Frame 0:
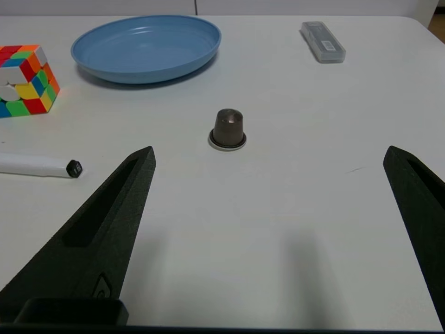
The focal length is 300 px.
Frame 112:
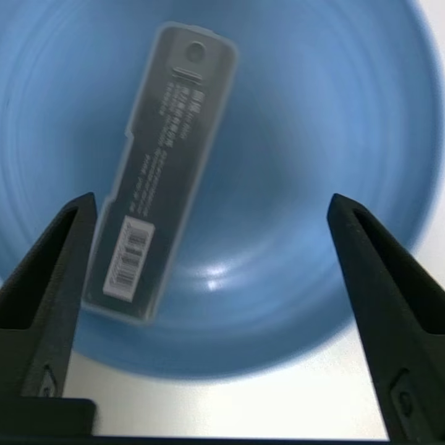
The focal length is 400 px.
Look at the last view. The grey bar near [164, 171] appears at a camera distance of seventeen centimetres.
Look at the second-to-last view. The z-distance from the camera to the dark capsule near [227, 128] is twenty-seven centimetres.
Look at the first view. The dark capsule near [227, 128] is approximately three centimetres in width.
